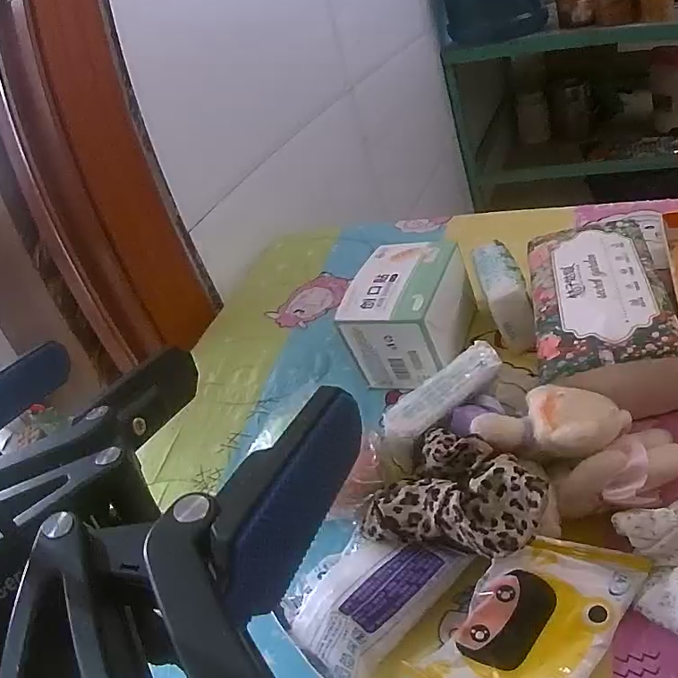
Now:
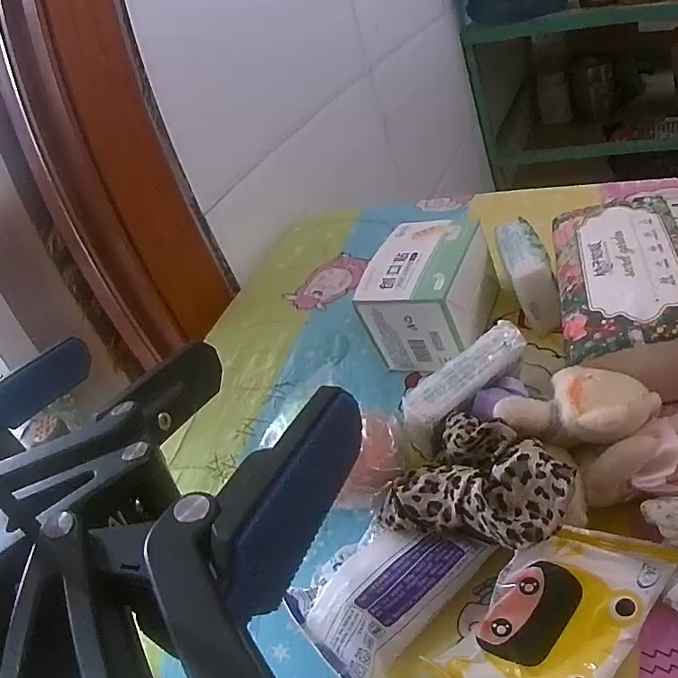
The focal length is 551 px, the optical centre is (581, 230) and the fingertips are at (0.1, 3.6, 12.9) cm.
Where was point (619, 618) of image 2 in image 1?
[592, 624]
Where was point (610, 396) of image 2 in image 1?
[581, 413]
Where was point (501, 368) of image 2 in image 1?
[477, 386]
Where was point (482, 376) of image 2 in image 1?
[459, 393]
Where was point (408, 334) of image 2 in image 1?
[387, 353]
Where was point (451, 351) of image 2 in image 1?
[429, 369]
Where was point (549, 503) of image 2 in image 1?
[524, 514]
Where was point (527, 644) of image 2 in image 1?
[504, 649]
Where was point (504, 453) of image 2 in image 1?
[480, 466]
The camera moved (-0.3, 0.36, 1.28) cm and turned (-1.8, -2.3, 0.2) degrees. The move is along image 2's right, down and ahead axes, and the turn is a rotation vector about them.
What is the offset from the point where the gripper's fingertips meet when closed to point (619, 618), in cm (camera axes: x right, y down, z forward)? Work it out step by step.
Match in image 1: (592, 624)
Lens distortion: too large to triangulate
Depth by eye ~ 19.1 cm
Right of the camera ~ 1.6 cm
Down from the camera ~ 16.5 cm
From the fingertips = (right, down, depth) - fingertips = (1.6, 16.5, 19.1) - (0.1, 3.6, 12.9) = (1.5, 12.9, 6.2) cm
Between the fingers? no
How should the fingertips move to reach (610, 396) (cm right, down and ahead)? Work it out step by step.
Match in image 1: (581, 413)
Lens distortion: small
With the camera's turn undone = (581, 413) rotated by (1.8, 2.3, -0.2) degrees = (604, 394)
Disparity in x = 604 - 610 = -6 px, too small to triangulate
Depth by eye ~ 24.6 cm
Right of the camera ~ 1.3 cm
Down from the camera ~ 7.7 cm
From the fingertips = (right, down, depth) - fingertips = (1.3, 7.7, 24.6) - (0.1, 3.6, 12.9) = (1.2, 4.1, 11.7) cm
Between the fingers? no
